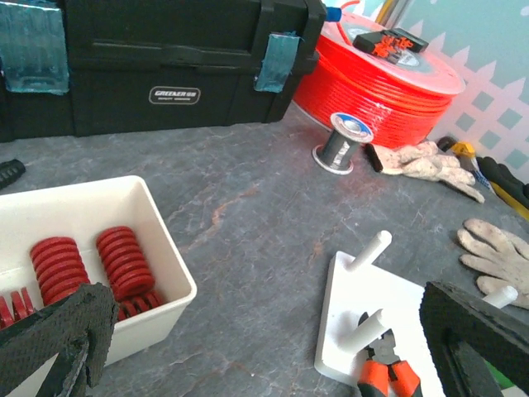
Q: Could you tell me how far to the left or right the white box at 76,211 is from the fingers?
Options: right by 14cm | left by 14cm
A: left by 14cm
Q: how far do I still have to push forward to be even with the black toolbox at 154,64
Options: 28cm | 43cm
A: 28cm
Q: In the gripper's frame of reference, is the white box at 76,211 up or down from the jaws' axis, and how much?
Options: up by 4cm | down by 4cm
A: down by 4cm
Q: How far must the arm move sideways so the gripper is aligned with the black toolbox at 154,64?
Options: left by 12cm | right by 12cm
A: left by 12cm
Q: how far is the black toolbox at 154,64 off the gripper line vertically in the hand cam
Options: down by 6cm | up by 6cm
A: up by 6cm
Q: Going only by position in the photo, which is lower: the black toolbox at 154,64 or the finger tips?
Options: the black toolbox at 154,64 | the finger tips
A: the finger tips
